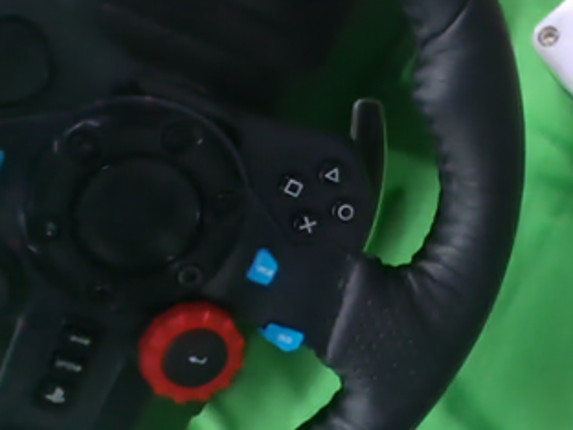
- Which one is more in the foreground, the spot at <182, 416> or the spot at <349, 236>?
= spot at <349, 236>
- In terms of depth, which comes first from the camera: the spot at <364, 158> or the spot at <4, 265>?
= spot at <4, 265>
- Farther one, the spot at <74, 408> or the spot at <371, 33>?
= spot at <371, 33>
